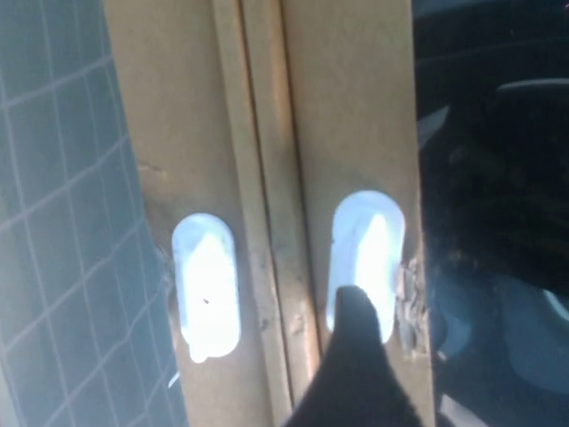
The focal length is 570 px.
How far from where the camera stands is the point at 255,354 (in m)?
0.16

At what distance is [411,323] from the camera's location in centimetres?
14.2

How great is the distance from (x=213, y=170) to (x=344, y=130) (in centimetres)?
3.5

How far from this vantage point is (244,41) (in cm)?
13.4

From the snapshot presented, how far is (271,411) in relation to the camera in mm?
165

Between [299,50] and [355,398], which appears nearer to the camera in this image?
[355,398]

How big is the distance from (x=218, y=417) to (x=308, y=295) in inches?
2.07

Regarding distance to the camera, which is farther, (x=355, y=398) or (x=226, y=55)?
(x=226, y=55)

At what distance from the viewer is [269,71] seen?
0.13 m

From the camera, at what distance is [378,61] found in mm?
129

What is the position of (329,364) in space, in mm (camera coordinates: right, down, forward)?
(7, 22, 84)

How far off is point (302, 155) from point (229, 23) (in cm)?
3.5

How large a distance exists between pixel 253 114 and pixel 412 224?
46mm

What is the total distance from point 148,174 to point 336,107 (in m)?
0.05

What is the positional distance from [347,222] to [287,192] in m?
0.02

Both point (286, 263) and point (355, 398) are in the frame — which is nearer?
point (355, 398)

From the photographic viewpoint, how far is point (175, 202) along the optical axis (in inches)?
5.96

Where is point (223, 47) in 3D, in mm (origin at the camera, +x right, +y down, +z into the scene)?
(-14, -39, 134)

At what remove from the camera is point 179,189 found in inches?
5.91

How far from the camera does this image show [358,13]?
0.13 m

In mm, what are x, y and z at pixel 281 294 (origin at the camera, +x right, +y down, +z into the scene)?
(-1, 21, 150)
